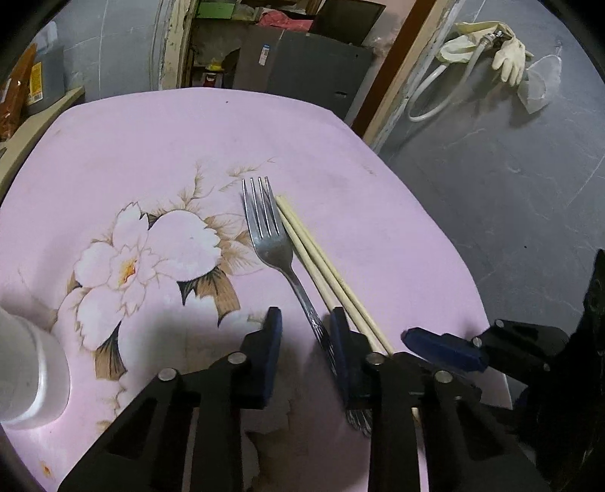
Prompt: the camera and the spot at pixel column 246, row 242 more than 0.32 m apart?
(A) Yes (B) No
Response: B

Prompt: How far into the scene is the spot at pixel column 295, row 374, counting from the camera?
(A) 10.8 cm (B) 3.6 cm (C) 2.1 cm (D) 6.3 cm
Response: A

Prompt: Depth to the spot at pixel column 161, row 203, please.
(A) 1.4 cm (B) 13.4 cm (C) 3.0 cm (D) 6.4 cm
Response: B

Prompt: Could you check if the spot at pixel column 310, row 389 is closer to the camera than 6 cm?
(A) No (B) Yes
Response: A

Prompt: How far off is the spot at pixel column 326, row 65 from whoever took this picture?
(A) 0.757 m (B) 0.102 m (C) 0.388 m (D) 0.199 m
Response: A

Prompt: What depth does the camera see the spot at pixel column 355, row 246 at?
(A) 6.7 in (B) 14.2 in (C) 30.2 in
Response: A

